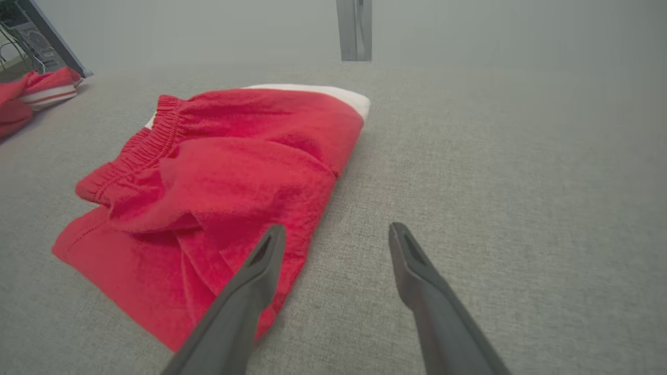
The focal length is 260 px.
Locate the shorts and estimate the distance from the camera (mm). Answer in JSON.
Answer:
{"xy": [218, 176], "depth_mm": 129}

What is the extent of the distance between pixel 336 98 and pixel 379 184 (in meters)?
0.065

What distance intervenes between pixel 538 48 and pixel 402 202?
0.561 m

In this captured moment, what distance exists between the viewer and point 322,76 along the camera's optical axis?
0.304 metres

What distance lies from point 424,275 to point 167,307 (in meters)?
0.123

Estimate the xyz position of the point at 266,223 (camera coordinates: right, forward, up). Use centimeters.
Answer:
(-3.4, 13.3, -0.8)

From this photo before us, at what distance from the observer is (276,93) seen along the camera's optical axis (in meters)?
0.166

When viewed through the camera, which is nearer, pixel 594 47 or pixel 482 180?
pixel 482 180

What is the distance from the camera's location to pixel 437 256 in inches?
5.56

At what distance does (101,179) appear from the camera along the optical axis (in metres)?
0.148

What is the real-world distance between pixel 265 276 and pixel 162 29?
0.907 meters

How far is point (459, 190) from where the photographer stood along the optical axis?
167mm

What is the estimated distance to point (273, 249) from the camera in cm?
8.8

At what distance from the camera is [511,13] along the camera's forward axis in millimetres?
448

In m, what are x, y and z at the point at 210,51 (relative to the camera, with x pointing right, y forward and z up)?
(-0.334, 0.695, 0.434)

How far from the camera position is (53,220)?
7.91 inches

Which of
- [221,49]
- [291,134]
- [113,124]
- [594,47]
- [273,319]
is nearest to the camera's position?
[273,319]

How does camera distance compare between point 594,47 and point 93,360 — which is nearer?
point 93,360
